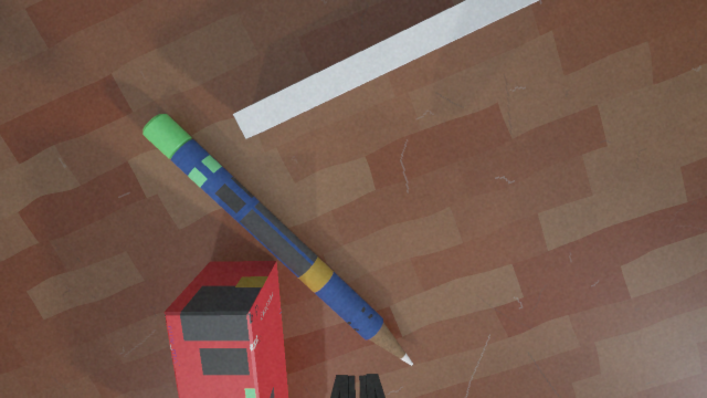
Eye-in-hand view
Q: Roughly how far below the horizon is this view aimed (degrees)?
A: 74 degrees
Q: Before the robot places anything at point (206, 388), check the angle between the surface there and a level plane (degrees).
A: 0 degrees
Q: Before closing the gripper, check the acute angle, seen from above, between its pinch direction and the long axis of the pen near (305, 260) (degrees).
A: 47 degrees
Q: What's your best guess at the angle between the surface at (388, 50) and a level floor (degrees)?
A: 0 degrees
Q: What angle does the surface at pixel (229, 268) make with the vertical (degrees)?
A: 0 degrees
